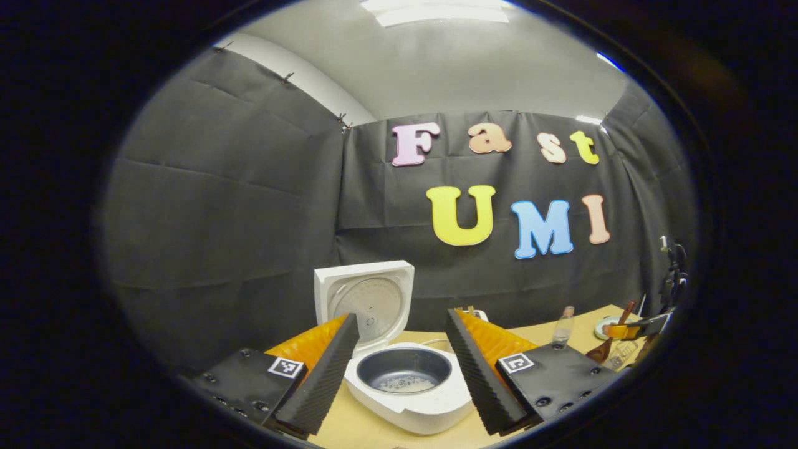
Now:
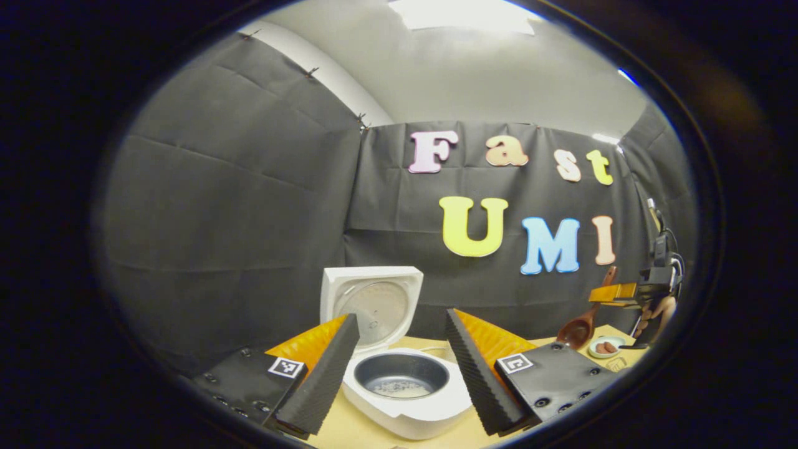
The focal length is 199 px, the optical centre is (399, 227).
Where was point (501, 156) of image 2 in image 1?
[484, 143]
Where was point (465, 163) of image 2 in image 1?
[448, 152]
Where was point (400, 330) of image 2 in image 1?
[398, 325]
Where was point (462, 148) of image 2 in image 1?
[445, 138]
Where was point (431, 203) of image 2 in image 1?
[418, 195]
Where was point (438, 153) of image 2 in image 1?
[421, 144]
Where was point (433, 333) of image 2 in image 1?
[434, 326]
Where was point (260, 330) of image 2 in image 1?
[264, 338]
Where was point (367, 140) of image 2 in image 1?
[350, 139]
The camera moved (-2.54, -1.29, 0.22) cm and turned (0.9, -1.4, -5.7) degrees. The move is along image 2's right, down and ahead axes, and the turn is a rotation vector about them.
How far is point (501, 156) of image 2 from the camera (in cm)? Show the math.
In image 1: (484, 143)
Lens distortion: too large to triangulate
Depth ≈ 99.3 cm
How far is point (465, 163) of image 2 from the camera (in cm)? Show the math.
In image 1: (448, 152)
Lens distortion: too large to triangulate
Depth ≈ 107.1 cm
